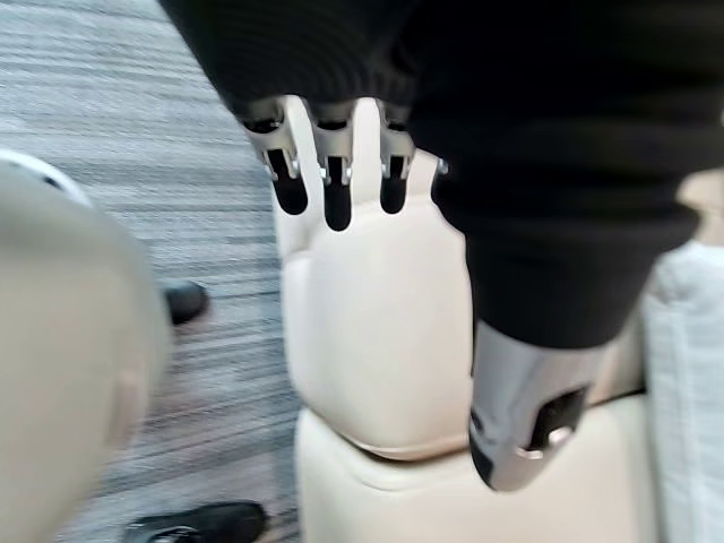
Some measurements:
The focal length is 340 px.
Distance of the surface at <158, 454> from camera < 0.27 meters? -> no
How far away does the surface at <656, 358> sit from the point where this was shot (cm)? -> 32.9
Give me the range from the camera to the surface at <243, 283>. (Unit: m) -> 0.581
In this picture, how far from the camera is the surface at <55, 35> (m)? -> 0.536
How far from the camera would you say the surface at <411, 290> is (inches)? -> 9.7
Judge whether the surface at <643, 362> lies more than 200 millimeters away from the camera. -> yes
